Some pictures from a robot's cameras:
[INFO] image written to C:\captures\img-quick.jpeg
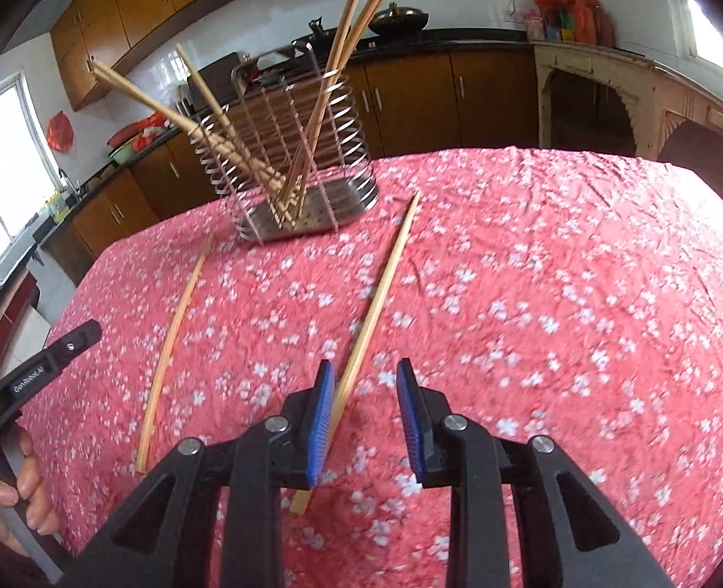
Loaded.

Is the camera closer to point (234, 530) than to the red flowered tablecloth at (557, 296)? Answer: yes
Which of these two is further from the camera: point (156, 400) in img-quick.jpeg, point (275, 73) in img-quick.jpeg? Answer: point (275, 73) in img-quick.jpeg
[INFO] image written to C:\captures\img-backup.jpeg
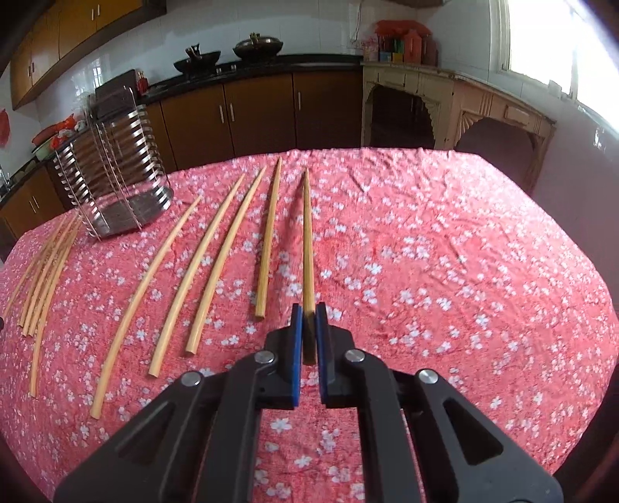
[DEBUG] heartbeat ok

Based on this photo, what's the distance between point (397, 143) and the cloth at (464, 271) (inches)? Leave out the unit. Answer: 38.4
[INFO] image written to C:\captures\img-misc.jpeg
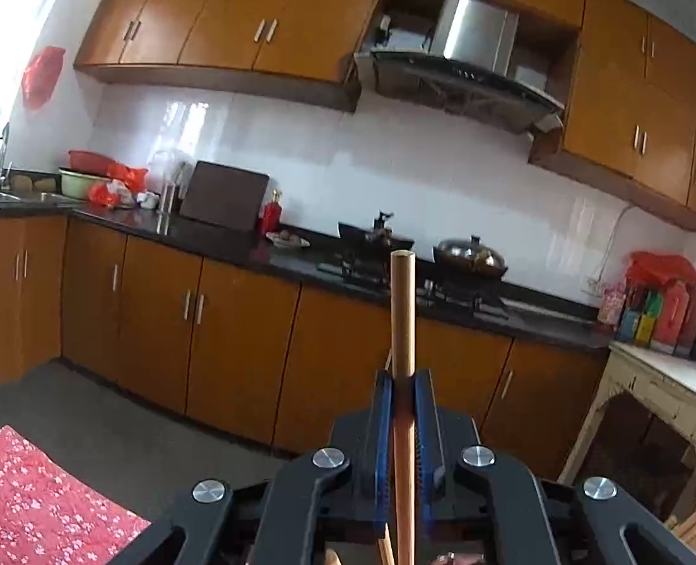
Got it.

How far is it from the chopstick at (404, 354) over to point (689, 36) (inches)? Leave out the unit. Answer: 94.2
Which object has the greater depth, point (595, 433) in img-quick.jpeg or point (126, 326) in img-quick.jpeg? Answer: point (126, 326) in img-quick.jpeg
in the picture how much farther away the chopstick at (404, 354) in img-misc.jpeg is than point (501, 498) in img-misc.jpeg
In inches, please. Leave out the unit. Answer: 1.9
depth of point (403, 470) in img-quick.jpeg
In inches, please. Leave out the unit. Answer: 4.5
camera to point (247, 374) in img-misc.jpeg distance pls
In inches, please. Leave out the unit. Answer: 54.0
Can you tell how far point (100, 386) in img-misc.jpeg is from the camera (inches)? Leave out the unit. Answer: 58.3
